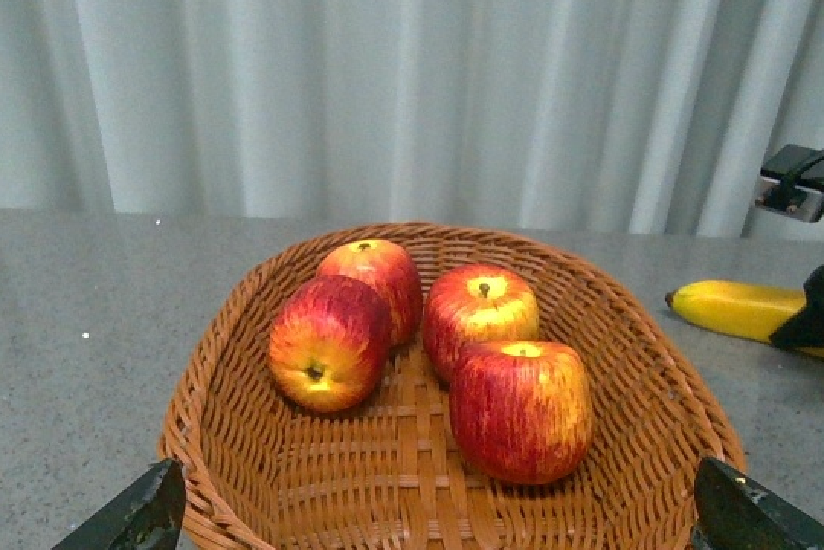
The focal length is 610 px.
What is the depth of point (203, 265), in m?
0.56
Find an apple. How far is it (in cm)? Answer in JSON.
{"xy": [519, 396], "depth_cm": 26.2}
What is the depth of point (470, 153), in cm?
66.4
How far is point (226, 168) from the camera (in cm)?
68.2
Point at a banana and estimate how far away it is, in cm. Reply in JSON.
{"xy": [727, 307], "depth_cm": 45.3}
